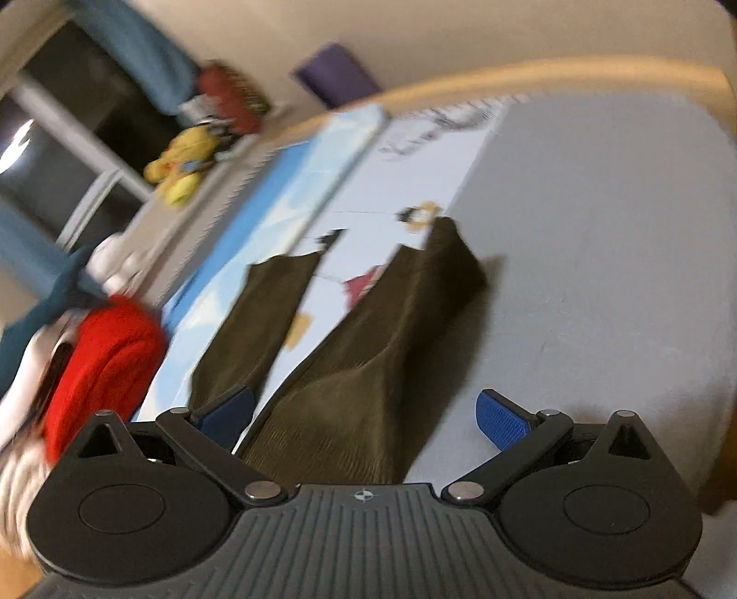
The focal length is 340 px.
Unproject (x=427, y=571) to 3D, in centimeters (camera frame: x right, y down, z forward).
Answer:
(0.9, 3.7, 3.8)

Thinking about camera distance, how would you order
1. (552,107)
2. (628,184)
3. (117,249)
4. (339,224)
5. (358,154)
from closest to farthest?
1. (628,184)
2. (552,107)
3. (339,224)
4. (358,154)
5. (117,249)

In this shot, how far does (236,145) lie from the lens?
1329mm

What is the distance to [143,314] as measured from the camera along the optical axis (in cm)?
95.8

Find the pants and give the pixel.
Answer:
(369,369)

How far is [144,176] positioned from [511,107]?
2147mm

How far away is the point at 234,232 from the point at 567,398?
103.3 centimetres

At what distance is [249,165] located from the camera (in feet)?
4.30

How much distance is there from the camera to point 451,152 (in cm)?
52.4

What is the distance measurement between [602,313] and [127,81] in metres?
2.54

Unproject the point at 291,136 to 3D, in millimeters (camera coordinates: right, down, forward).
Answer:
(-292, -684, 1204)

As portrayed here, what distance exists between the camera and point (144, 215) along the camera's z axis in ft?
5.79

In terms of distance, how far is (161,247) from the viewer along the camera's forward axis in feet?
3.97

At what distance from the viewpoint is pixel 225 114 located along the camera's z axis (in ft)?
4.05

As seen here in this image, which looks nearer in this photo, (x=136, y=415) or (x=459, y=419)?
(x=459, y=419)

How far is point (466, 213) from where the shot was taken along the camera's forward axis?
427mm

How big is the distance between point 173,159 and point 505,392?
1.55 metres

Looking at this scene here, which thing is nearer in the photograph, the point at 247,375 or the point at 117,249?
the point at 247,375
